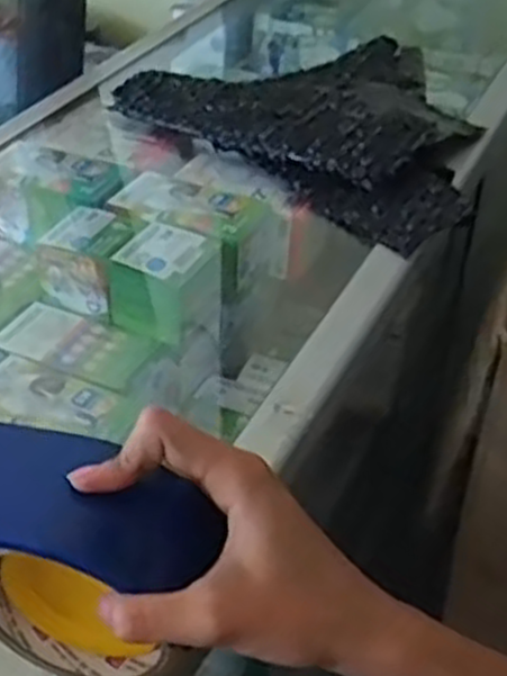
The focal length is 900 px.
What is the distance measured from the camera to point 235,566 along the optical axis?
1.015 ft

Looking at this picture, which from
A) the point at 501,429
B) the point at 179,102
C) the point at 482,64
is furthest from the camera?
the point at 482,64

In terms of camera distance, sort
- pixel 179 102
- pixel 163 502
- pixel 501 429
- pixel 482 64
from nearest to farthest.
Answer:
1. pixel 163 502
2. pixel 501 429
3. pixel 179 102
4. pixel 482 64

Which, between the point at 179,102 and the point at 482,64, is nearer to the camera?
the point at 179,102

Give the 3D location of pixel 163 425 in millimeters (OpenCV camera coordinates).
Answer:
(-33, 32, 325)

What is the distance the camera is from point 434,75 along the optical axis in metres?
1.47

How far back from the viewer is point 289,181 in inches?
29.22

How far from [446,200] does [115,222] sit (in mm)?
254

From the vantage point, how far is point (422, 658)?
31.7cm

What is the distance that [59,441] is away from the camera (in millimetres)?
350

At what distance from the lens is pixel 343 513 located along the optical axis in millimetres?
1167

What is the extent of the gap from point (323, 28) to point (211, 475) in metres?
1.05

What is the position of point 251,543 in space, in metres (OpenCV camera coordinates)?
(-0.001, 0.073, 0.314)

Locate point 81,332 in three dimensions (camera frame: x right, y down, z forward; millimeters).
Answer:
(-130, -3, 671)

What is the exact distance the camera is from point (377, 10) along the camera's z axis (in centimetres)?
140.3

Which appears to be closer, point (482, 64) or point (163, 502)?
point (163, 502)

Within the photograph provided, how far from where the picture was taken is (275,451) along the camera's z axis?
0.49 meters

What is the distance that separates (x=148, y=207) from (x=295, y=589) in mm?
456

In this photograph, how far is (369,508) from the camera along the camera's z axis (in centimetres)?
116.2

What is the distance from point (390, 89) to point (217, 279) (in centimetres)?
31.2

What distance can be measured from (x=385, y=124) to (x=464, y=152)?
107mm

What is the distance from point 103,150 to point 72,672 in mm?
539

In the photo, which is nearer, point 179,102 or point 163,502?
point 163,502
